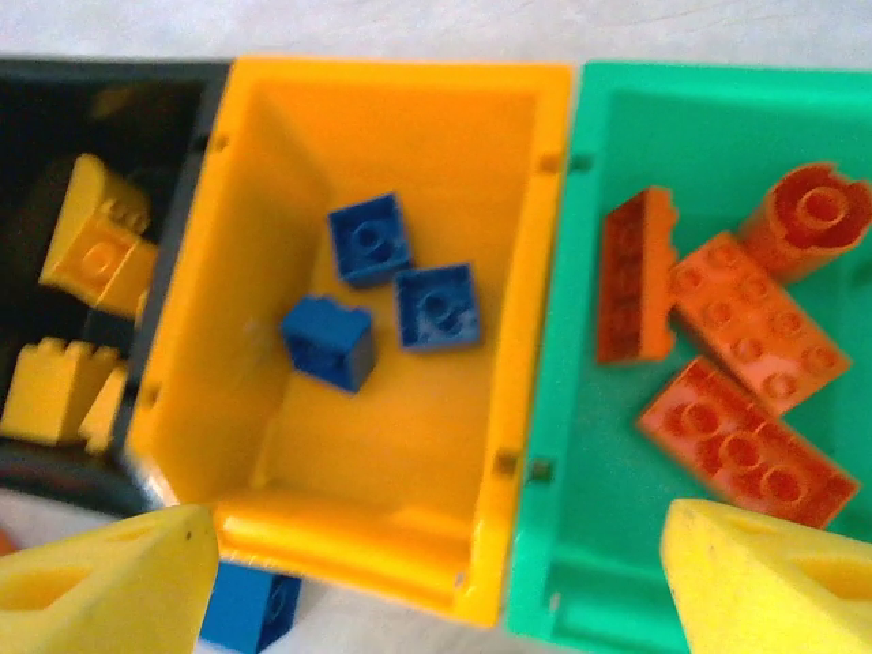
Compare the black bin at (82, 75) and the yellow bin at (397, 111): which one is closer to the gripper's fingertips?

yellow bin

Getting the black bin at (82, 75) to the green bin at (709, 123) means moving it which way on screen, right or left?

right

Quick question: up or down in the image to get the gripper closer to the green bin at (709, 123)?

up

